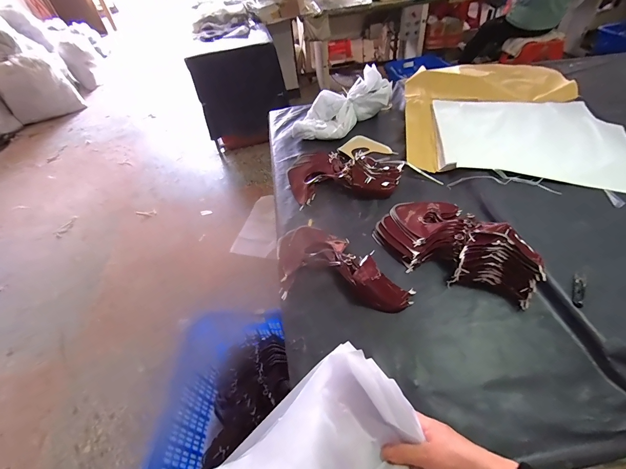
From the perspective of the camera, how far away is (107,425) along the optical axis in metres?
1.21

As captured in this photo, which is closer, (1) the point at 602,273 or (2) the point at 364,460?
(2) the point at 364,460

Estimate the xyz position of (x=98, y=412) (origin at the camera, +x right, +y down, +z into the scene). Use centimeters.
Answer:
(-85.8, 71.3, 124.2)

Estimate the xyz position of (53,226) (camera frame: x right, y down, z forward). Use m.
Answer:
(-1.649, -0.054, 1.967)

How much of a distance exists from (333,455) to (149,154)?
2605 mm

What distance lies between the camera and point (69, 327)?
1.48 m

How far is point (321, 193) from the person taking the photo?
0.95m

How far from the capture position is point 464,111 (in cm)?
102.6

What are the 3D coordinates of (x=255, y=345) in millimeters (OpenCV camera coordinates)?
(-222, 426, 1186)

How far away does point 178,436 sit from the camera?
0.97 metres

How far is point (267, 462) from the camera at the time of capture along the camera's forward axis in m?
0.41

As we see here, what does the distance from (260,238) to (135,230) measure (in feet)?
2.66

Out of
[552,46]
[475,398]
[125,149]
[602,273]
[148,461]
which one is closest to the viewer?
[475,398]

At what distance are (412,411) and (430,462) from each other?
5.5 centimetres

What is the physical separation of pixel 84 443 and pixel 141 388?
0.24 metres

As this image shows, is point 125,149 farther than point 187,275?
Yes

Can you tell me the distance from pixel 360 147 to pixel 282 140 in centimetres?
30.2

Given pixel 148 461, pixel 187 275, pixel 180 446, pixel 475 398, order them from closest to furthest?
1. pixel 475 398
2. pixel 148 461
3. pixel 180 446
4. pixel 187 275

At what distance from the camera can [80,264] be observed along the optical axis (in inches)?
67.74

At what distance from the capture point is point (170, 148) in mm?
2503

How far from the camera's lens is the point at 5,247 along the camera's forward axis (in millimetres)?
1871

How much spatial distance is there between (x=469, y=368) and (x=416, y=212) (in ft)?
1.21

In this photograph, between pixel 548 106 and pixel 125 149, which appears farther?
pixel 125 149
